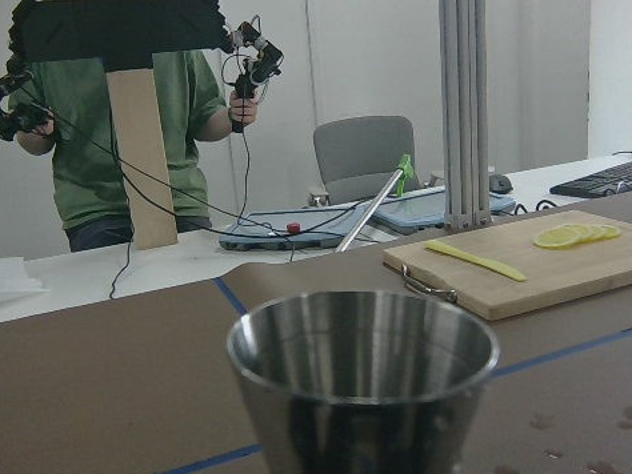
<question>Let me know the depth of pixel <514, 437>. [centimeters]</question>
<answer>45.1 cm.</answer>
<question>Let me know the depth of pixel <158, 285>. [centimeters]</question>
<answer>114.3 cm.</answer>
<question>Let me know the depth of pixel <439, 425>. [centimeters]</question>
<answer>20.2 cm.</answer>
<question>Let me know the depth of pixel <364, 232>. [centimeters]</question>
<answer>131.2 cm.</answer>
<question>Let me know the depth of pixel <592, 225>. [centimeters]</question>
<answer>83.1 cm.</answer>
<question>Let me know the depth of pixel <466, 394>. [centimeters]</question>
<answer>20.1 cm.</answer>
